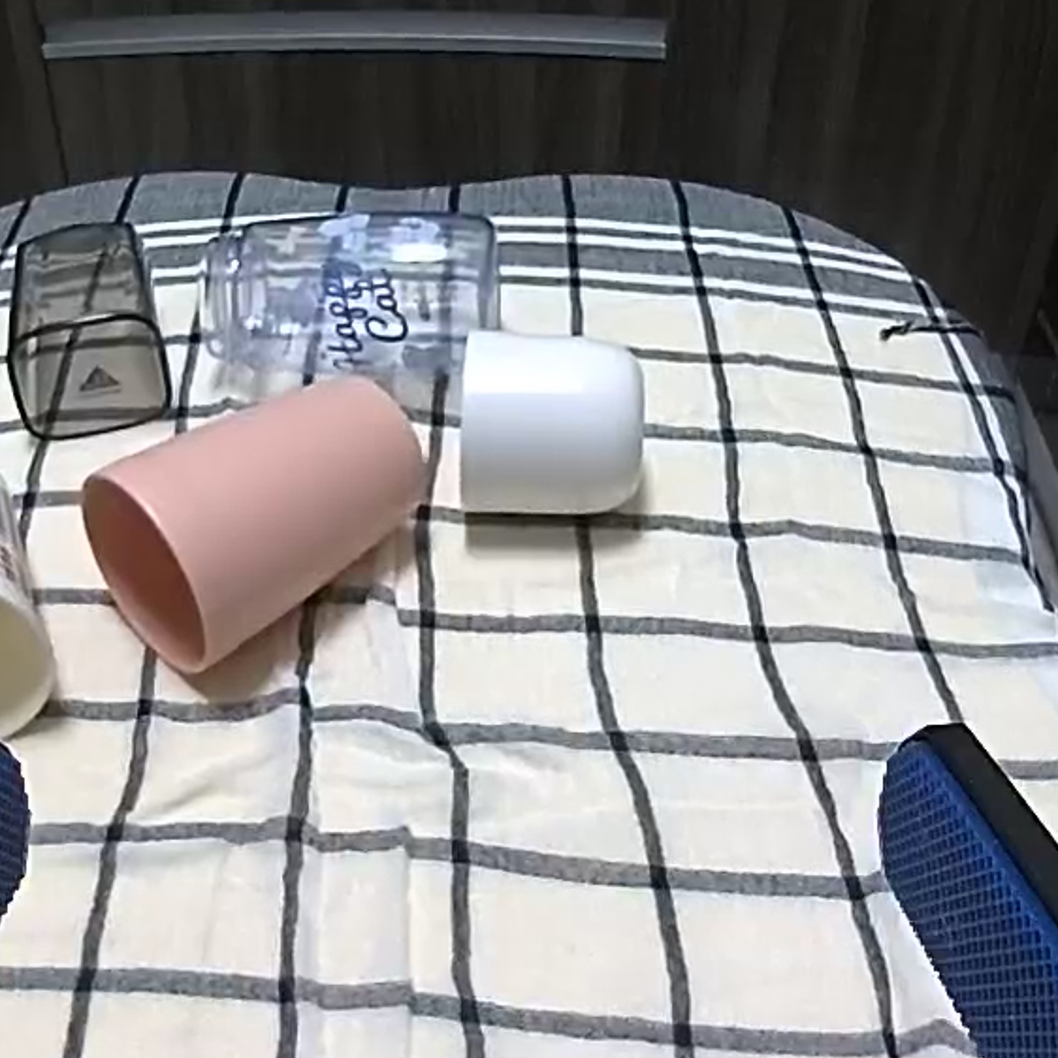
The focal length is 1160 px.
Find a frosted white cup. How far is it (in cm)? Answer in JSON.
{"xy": [545, 407], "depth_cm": 40.6}
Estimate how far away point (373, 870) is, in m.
0.33
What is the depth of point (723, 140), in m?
1.05
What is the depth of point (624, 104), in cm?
103.9
